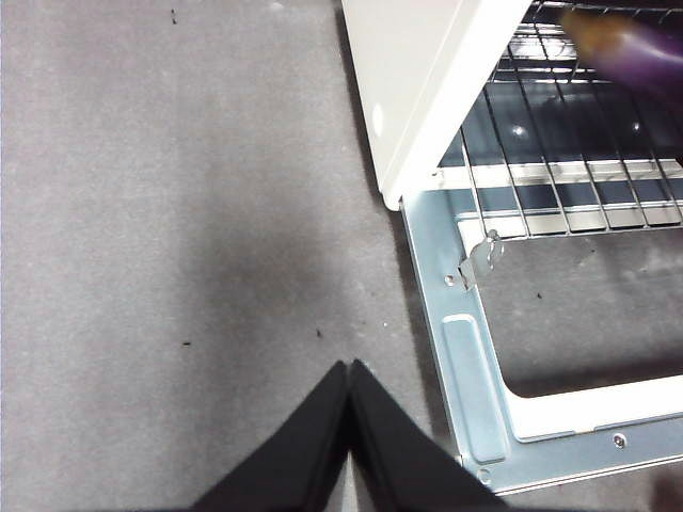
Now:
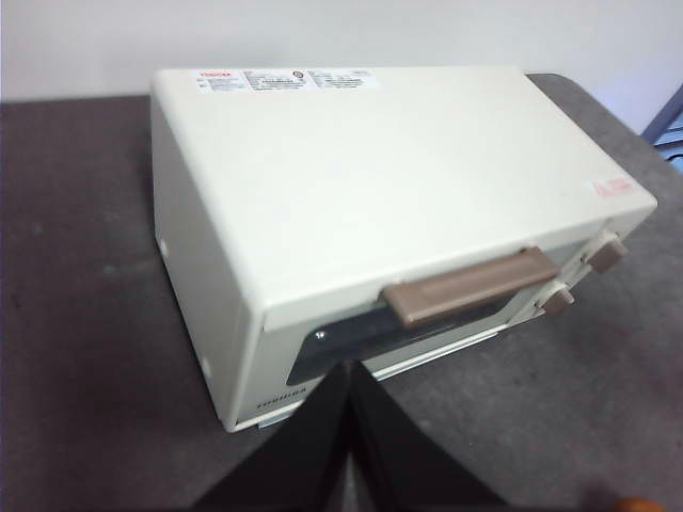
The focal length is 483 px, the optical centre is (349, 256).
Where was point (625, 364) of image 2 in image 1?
out of view
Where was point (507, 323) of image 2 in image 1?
out of view
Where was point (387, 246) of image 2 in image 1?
out of view
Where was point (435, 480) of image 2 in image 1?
on the gripper
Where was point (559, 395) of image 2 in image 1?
out of view
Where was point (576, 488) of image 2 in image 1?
out of view
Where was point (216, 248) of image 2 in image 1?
out of view
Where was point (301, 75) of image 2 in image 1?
out of view
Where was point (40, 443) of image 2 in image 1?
[177, 166]
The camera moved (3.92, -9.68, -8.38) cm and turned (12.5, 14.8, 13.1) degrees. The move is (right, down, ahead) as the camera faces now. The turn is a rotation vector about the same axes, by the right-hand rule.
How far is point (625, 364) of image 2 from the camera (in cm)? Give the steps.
Match in image 1: out of view, so can't triangulate
Estimated depth ≈ 57.0 cm
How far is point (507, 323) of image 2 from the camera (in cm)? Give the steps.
Match in image 1: out of view, so can't triangulate
Estimated depth ≈ 50.7 cm
